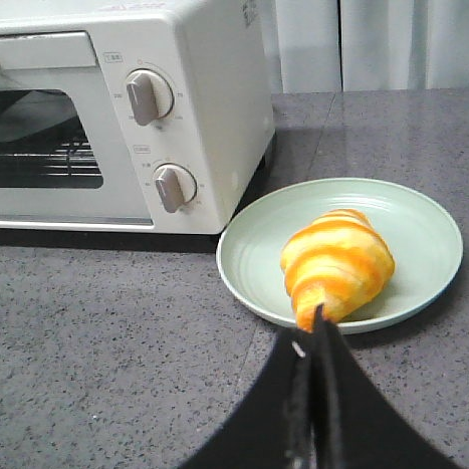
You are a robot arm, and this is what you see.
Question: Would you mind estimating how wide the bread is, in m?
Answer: roughly 0.079 meters

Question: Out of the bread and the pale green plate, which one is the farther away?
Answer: the pale green plate

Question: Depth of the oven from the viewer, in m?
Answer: roughly 0.371 meters

